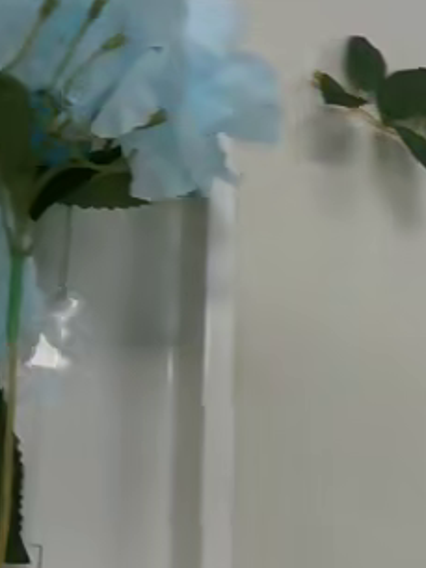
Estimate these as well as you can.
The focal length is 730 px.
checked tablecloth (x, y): No checked tablecloth in view.
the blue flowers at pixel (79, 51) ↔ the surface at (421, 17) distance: 0.306 m.
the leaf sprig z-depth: 0.441 m.
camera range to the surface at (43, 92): 0.262 m.
